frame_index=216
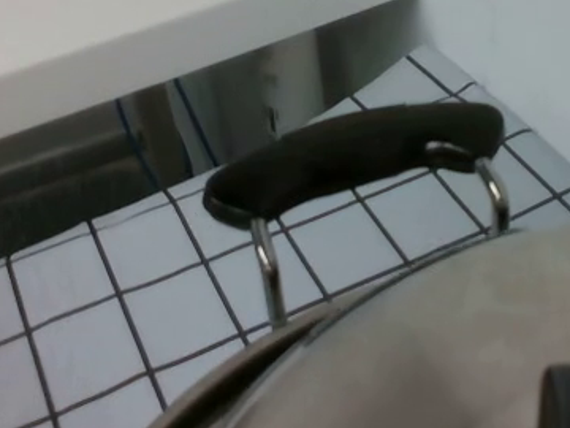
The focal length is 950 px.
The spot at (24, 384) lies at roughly 416 millimeters from the camera.
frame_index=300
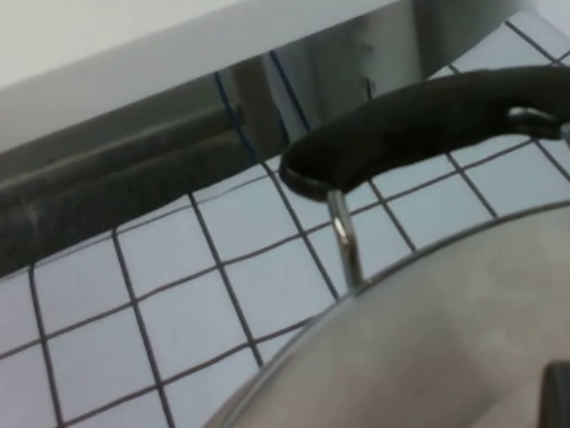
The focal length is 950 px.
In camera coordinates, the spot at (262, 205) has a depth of 456 millimeters.
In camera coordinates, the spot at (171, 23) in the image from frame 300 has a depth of 466 millimeters.
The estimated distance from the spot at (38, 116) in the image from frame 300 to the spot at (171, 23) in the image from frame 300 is 77 millimeters.
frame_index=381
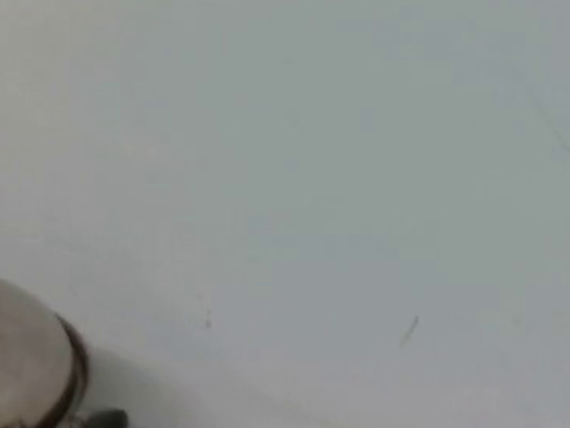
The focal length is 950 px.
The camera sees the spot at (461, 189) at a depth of 570 millimeters.
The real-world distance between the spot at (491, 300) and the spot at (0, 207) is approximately 384 millimeters.
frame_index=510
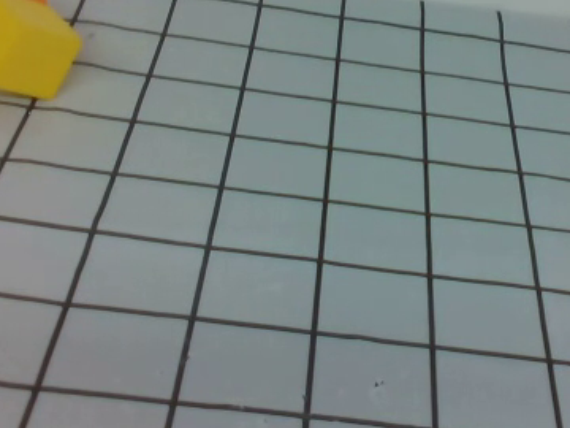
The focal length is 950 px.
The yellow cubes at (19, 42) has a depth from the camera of 485 millimeters.
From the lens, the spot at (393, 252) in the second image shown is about 432 millimeters away.
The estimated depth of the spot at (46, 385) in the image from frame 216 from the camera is 415 millimeters.
